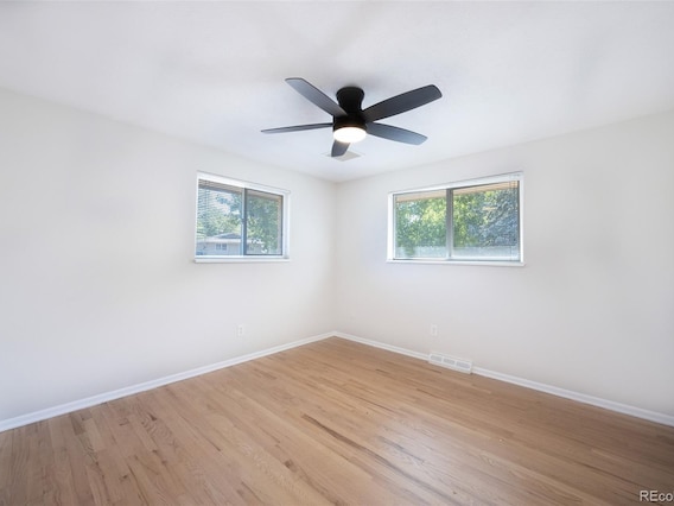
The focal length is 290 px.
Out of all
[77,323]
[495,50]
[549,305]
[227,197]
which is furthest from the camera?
[227,197]

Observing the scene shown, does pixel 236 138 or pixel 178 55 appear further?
pixel 236 138

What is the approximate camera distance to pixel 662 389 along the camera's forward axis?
2324 mm

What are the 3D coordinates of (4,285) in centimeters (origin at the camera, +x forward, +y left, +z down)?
(212, 242, 24)

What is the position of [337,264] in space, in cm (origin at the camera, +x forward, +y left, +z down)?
(476, -1, 19)

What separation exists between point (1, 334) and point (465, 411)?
3.60 meters

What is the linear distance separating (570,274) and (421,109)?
2063mm

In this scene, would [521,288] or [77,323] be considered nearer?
[77,323]

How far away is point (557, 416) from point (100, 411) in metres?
3.73

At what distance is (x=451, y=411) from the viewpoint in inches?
96.7

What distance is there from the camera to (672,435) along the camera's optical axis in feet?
7.00

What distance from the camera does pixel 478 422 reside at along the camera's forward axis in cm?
229

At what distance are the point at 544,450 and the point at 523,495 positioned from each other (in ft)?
1.71

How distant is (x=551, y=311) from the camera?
9.29ft

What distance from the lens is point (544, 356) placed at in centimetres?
285

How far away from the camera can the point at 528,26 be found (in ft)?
4.99

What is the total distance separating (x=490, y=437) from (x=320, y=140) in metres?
2.93

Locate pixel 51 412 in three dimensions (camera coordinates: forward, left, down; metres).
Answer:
(2.29, 2.24, 1.25)

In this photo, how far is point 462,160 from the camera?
3.45m

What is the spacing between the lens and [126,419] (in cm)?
226

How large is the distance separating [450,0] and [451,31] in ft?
0.65

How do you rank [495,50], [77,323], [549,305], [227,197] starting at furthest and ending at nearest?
[227,197] → [549,305] → [77,323] → [495,50]

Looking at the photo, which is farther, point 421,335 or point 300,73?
point 421,335
